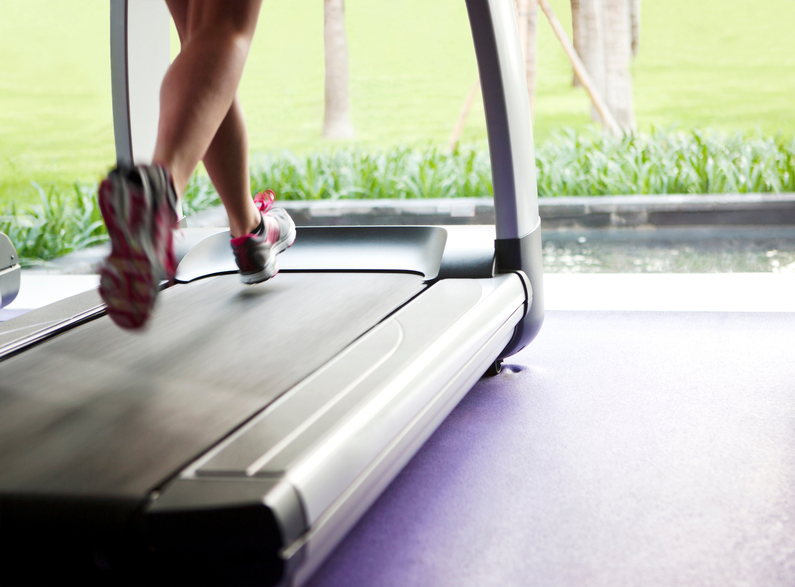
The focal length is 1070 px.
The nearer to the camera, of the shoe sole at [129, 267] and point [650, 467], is the shoe sole at [129, 267].
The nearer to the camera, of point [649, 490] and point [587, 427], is point [649, 490].
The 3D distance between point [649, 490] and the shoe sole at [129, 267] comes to 3 feet.
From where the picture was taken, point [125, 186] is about 5 feet away.
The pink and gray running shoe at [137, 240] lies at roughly 5 feet from the camera.
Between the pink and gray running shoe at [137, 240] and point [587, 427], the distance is 3 feet.
